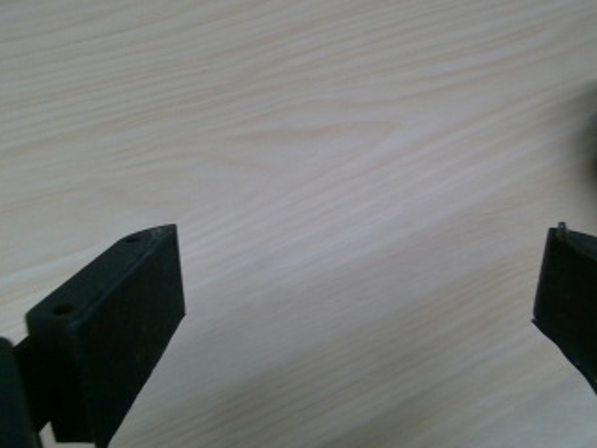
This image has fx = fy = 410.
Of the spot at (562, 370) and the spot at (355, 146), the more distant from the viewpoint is the spot at (355, 146).
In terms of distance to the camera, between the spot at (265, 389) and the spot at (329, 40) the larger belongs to the spot at (329, 40).
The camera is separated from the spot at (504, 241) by 149 mm.
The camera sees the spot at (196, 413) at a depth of 121 mm.
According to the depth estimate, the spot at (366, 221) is 154 mm from the camera.
